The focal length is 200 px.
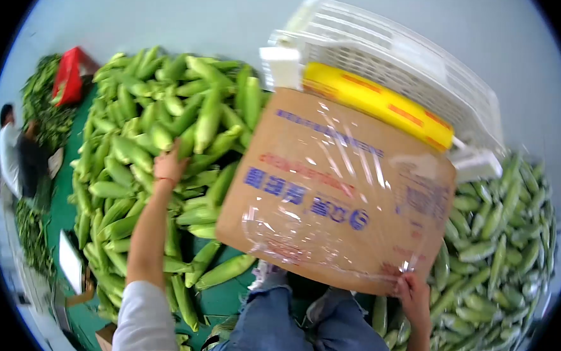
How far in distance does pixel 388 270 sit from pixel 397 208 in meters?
0.130

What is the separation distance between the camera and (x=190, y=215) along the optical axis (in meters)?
0.564

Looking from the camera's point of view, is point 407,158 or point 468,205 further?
point 468,205

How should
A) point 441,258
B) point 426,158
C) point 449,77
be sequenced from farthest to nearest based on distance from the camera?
point 441,258
point 426,158
point 449,77

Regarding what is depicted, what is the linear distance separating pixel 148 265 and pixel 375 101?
1.837 feet

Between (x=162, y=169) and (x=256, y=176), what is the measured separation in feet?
0.988

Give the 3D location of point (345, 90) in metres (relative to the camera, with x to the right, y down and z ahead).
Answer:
(0.148, -0.192, 0.400)

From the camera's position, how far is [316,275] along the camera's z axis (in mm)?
327

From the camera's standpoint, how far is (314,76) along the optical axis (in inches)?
16.30

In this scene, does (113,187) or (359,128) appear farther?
(113,187)

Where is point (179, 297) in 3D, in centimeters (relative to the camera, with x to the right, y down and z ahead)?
(-36.5, 44.0, 53.5)

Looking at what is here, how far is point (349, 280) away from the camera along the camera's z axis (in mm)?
323

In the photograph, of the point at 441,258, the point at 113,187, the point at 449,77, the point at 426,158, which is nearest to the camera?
the point at 449,77

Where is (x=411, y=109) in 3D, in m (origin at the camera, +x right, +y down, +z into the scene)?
(0.317, -0.159, 0.376)

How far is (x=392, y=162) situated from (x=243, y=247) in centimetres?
33.7

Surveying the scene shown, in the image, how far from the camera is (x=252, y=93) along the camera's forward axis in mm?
590

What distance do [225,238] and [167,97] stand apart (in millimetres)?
590

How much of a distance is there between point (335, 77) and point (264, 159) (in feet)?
0.863

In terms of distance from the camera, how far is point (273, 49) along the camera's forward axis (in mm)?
289

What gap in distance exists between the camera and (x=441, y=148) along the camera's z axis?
1.198 ft

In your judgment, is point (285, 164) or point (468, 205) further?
point (468, 205)

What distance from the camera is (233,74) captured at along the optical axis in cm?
64.3

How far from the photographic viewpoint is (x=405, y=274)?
297mm
